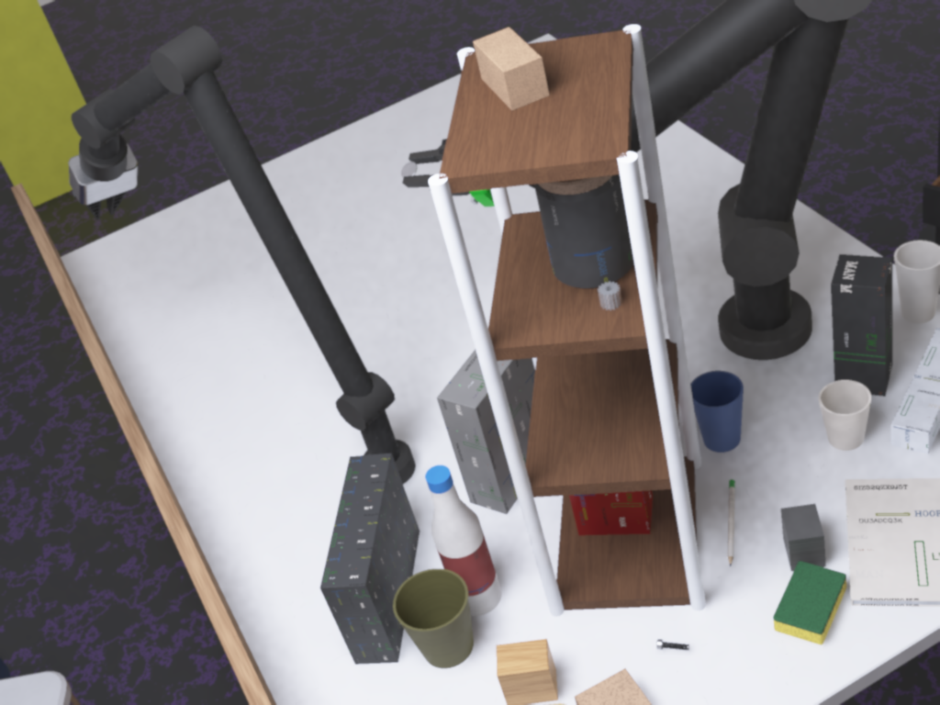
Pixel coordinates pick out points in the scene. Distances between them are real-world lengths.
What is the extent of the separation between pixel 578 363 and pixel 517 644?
0.347m

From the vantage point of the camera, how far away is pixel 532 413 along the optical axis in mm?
1543

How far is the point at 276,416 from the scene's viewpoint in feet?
6.529

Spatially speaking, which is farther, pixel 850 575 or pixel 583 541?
pixel 583 541

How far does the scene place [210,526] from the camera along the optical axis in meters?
1.843

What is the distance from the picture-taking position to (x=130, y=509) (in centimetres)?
294.8

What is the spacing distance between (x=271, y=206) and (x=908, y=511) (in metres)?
0.866

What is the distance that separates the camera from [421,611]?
1.594 metres

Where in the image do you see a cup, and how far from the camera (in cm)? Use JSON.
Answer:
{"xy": [719, 408], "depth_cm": 167.2}

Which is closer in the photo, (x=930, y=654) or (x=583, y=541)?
(x=583, y=541)

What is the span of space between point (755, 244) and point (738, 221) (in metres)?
0.039

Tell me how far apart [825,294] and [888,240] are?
1.257 m

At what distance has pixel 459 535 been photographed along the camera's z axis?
5.024 feet

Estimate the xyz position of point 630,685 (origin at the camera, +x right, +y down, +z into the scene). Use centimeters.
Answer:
(18.1, 37.5, 145.8)

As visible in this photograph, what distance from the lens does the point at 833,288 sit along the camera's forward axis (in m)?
1.659

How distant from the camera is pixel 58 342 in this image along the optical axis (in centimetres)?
349.8

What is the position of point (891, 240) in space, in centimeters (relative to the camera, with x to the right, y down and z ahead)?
(100.4, -26.6, 307.8)

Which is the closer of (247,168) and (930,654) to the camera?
(247,168)
